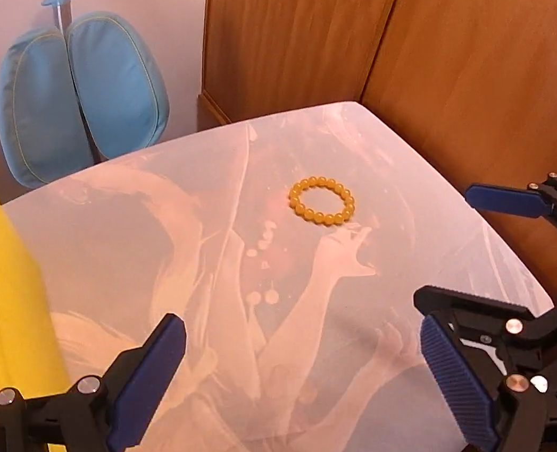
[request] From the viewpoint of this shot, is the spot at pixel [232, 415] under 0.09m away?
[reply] No
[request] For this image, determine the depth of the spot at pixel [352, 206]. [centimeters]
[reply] It's 37.7cm away.
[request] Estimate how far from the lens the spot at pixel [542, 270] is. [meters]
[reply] 0.383m from the camera.
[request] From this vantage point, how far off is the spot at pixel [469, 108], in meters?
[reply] About 0.406m from the camera.
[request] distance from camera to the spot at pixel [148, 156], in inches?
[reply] Looks like 15.5in.
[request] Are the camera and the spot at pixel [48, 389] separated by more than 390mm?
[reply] No
